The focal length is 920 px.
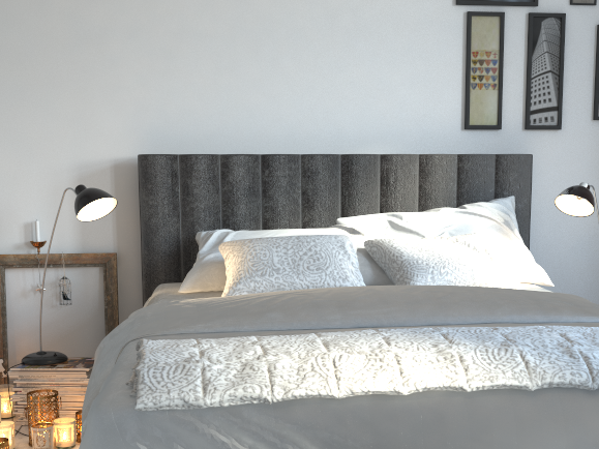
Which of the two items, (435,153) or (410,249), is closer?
(410,249)

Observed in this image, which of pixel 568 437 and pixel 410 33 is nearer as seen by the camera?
pixel 568 437

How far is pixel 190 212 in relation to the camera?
3.86m

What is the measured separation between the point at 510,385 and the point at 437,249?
148 cm

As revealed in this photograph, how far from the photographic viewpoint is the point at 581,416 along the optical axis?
1931mm

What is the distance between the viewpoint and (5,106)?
3.92 meters

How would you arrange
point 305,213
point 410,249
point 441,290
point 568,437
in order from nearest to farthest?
point 568,437 → point 441,290 → point 410,249 → point 305,213

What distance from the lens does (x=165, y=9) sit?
3956mm

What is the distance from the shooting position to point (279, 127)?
4033 mm

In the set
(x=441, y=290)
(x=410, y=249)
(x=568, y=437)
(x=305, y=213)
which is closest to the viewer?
(x=568, y=437)

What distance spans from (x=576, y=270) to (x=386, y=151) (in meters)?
1.05

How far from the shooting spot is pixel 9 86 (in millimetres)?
3918

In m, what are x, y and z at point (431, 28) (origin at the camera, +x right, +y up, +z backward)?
(0.58, 0.85, -4.06)

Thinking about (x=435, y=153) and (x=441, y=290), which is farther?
(x=435, y=153)

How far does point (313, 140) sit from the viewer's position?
4049 millimetres

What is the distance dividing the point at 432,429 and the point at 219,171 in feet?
7.09

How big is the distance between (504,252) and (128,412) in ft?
7.08

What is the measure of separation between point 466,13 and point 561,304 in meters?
1.72

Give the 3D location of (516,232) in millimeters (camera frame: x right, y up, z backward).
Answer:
(905, -32, -3806)

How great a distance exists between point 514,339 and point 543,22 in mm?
2372

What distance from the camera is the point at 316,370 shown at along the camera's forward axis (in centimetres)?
195

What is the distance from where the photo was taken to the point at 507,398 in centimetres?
195

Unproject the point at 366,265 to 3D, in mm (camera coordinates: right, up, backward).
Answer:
(252, -154, -3434)
